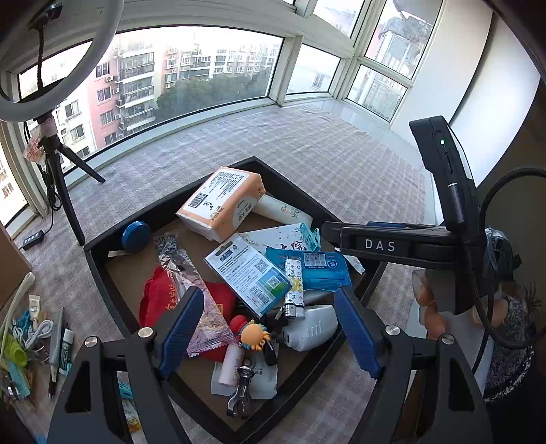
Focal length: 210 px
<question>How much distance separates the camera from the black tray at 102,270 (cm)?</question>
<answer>Close to 21.7 centimeters.</answer>
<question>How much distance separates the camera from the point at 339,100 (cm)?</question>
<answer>Looks like 115.5 centimeters.</answer>
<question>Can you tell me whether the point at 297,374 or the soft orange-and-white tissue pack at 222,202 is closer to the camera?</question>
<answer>the point at 297,374</answer>
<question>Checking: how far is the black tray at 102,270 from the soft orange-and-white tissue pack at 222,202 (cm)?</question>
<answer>I get 19.8 centimeters.</answer>
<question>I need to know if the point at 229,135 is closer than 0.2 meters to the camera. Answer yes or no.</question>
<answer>no</answer>
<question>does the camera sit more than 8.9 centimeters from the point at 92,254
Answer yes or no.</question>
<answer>yes</answer>
